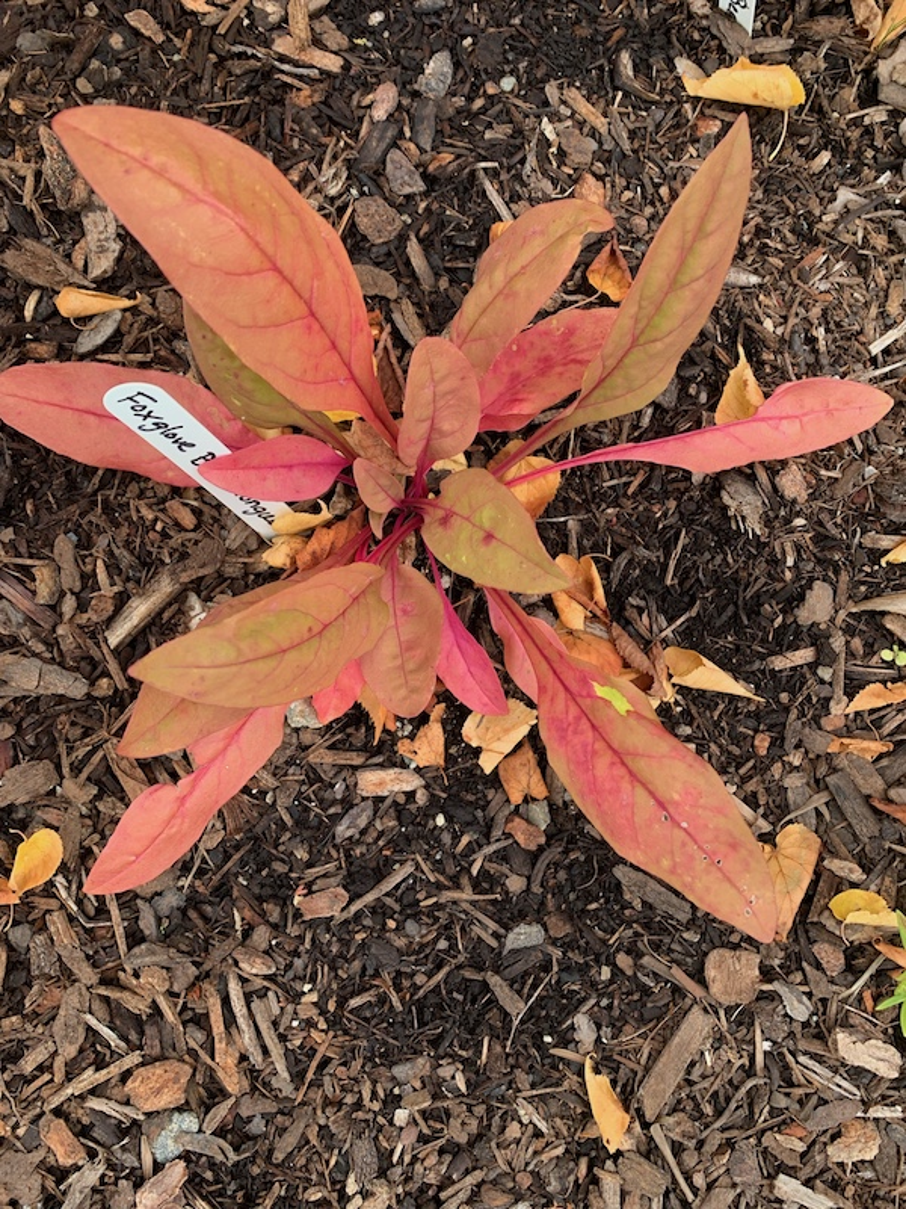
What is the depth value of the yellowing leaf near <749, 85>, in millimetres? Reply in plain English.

Roughly 657 millimeters.

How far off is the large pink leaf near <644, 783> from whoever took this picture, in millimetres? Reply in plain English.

The large pink leaf near <644, 783> sits about 534 millimeters away.

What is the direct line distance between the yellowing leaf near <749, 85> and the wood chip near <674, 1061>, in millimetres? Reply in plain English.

Straight line: 438 millimeters.

